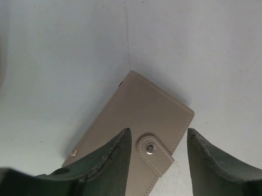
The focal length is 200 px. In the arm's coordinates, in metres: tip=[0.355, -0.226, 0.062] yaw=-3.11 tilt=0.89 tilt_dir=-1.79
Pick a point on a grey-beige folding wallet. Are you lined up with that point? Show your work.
Grey-beige folding wallet: at (148, 113)
Spot straight below the gripper: (148, 128)
Error right in the picture ≈ 0.000 m
Error up in the picture ≈ 0.013 m
Picture right, in the arm's axes = (cos(yaw), sin(yaw)) = (cos(-3.11), sin(-3.11)) = (-1.000, -0.032)
Picture up, in the arm's axes = (-sin(yaw), cos(yaw)) = (0.032, -1.000)
Move = error right × picture right + error up × picture up = 0.000 × (-1.000, -0.032) + 0.013 × (0.032, -1.000) = (0.000, -0.013) m
New position = tip + move = (0.355, -0.226) + (0.000, -0.013) = (0.355, -0.239) m
Length of the move = √(0.000² + (-0.013)²) = 0.013 m
Lined up (within 0.02 m)? 0.013 < 0.02, so yes
